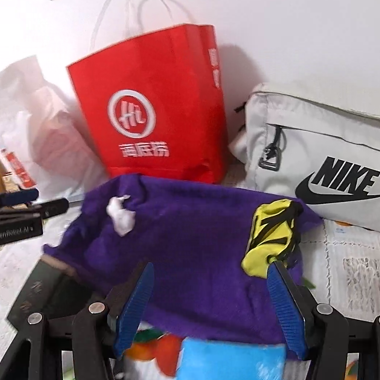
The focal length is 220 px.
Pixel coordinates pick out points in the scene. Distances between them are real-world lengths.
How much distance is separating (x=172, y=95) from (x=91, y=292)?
0.959 feet

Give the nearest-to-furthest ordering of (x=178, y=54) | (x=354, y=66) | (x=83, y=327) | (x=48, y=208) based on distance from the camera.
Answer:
(x=83, y=327) → (x=48, y=208) → (x=178, y=54) → (x=354, y=66)

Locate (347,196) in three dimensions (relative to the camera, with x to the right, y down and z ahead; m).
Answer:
(0.209, 0.004, 0.245)

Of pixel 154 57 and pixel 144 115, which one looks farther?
pixel 144 115

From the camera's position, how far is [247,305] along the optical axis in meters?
0.218

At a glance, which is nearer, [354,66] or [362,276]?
[362,276]

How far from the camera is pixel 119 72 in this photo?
286mm

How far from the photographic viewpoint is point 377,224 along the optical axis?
238 mm

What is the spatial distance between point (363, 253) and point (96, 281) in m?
0.359

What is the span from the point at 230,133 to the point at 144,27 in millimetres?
278

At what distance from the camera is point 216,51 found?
316 millimetres

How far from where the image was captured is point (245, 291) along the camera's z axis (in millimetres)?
232

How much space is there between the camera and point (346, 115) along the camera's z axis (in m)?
0.231

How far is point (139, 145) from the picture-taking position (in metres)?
0.367

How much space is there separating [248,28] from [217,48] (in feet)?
0.225

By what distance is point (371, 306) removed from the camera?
0.172 meters

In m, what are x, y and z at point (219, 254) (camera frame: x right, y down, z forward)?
(0.039, 0.084, 0.283)

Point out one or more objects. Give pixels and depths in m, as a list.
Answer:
- dark box (47,294): 0.212 m
- grey Nike bag (347,163): 0.235 m
- red paper bag (154,113): 0.313 m
